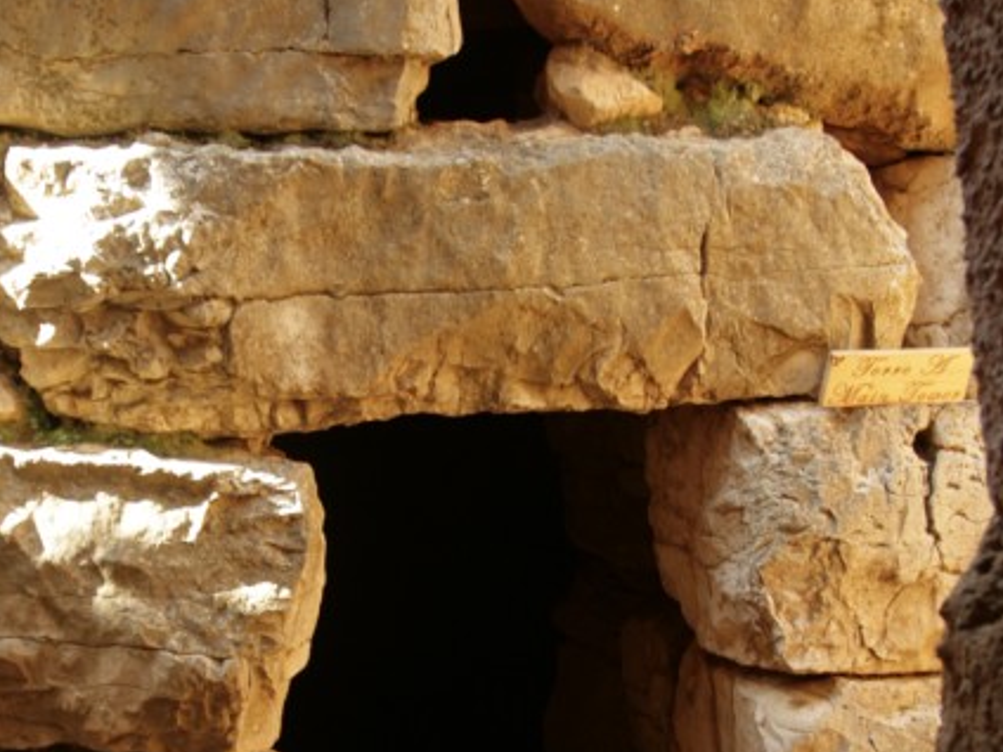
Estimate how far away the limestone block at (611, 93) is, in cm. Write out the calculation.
Endpoints: (548, 53), (664, 114)
Actual size ≈ 27.9 cm
Size in pixels = √((664 - 548)² + (114 - 53)²) = 131 px
Focal length ≈ 2210 px
Distance from the camera = focal length · actual size / size in pixels = 2210 · 27.9 / 131 = 470.7 cm
